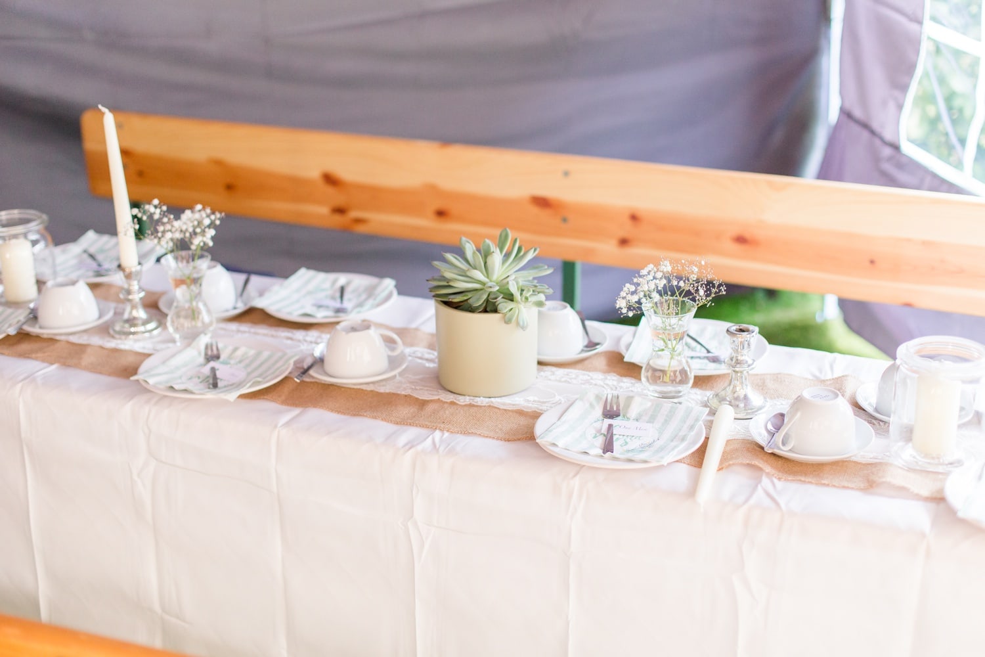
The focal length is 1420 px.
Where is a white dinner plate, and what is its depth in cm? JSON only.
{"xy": [609, 460], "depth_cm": 160.6}
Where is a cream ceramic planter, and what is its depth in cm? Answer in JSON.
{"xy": [484, 353], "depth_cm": 176.5}
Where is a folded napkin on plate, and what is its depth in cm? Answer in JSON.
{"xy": [626, 447], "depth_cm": 163.4}
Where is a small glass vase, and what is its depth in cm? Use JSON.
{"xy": [669, 349], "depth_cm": 175.7}
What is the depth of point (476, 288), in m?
1.75
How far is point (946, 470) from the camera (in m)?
1.58
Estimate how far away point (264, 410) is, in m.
1.76
